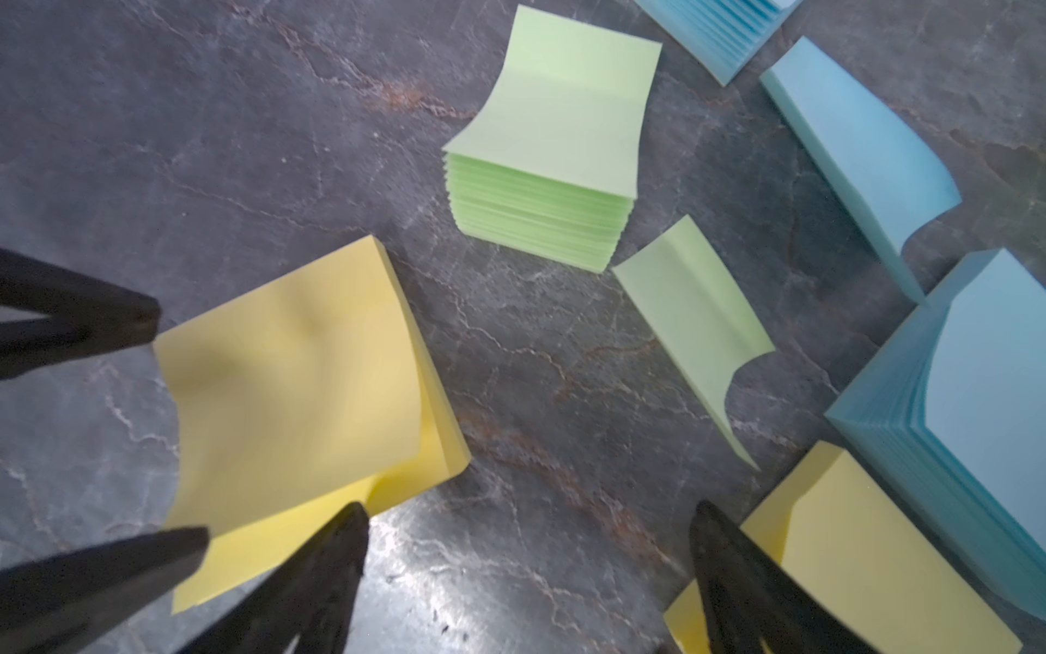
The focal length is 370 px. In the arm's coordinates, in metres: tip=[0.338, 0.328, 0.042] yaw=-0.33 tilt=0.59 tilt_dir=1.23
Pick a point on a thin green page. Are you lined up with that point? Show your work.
Thin green page: at (681, 287)
Going straight down, the gripper lands at: (527, 490)
Error right in the image ≈ 0.054 m
Error up in the image ≈ 0.064 m
Image right, in the arm's axes = (cos(yaw), sin(yaw)) = (cos(-0.33), sin(-0.33)) = (0.946, -0.324)
Image up, in the arm's axes = (-sin(yaw), cos(yaw)) = (0.324, 0.946)
Move = error right × image right + error up × image up = 0.054 × (0.946, -0.324) + 0.064 × (0.324, 0.946) = (0.072, 0.043) m
New position = tip + move = (0.338, 0.328) + (0.072, 0.043) = (0.410, 0.371) m
Distance to move = √(0.072² + 0.043²) = 0.084 m
Lined up (within 0.02 m)? 0.084 ≥ 0.02, so no
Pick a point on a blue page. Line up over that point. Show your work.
Blue page: at (891, 182)
Going straight down, the gripper lands at: (527, 490)
Error right in the image ≈ 0.125 m
Error up in the image ≈ 0.098 m
Image right, in the arm's axes = (cos(yaw), sin(yaw)) = (cos(-0.33), sin(-0.33)) = (0.946, -0.324)
Image up, in the arm's axes = (-sin(yaw), cos(yaw)) = (0.324, 0.946)
Move = error right × image right + error up × image up = 0.125 × (0.946, -0.324) + 0.098 × (0.324, 0.946) = (0.150, 0.052) m
New position = tip + move = (0.338, 0.328) + (0.150, 0.052) = (0.488, 0.380) m
Distance to move = √(0.150² + 0.052²) = 0.159 m
Already lined up (within 0.02 m)? 0.159 ≥ 0.02, so no
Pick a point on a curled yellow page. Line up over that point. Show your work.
Curled yellow page: at (826, 525)
Going straight down, the gripper lands at: (527, 490)
Error right in the image ≈ 0.091 m
Error up in the image ≈ -0.006 m
Image right, in the arm's axes = (cos(yaw), sin(yaw)) = (cos(-0.33), sin(-0.33)) = (0.946, -0.324)
Image up, in the arm's axes = (-sin(yaw), cos(yaw)) = (0.324, 0.946)
Move = error right × image right + error up × image up = 0.091 × (0.946, -0.324) + (-0.006) × (0.324, 0.946) = (0.084, -0.035) m
New position = tip + move = (0.338, 0.328) + (0.084, -0.035) = (0.422, 0.293) m
Distance to move = √(0.084² + (-0.035)²) = 0.091 m
Already lined up (within 0.02 m)? 0.091 ≥ 0.02, so no
